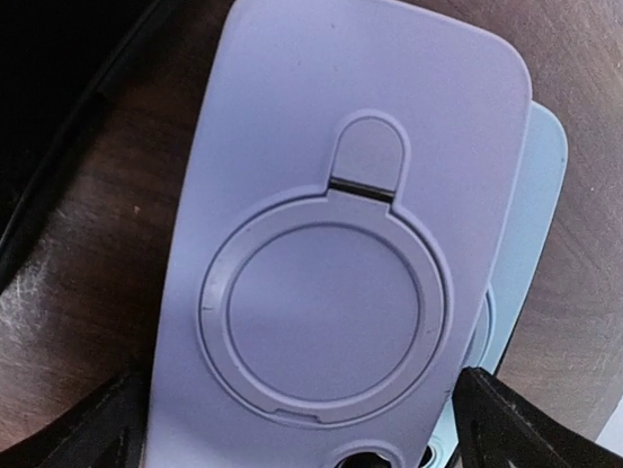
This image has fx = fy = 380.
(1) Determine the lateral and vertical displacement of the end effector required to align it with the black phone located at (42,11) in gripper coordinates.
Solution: left 5.5 centimeters, up 9.7 centimeters
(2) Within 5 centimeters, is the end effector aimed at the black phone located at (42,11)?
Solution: no
